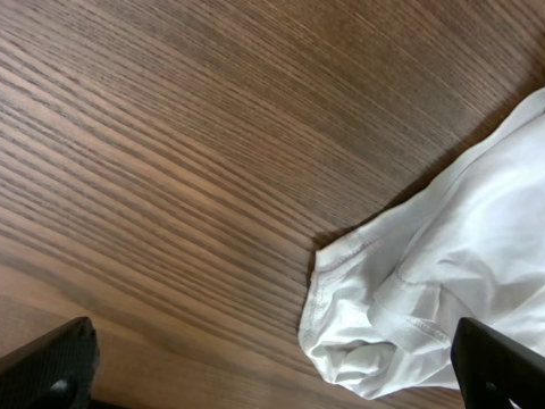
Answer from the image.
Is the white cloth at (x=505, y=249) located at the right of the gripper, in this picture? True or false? true
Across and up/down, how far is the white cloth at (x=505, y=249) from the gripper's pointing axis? 136mm right, 47mm down
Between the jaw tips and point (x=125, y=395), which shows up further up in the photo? the jaw tips
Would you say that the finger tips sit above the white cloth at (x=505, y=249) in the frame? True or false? false
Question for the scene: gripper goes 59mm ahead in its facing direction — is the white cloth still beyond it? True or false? true
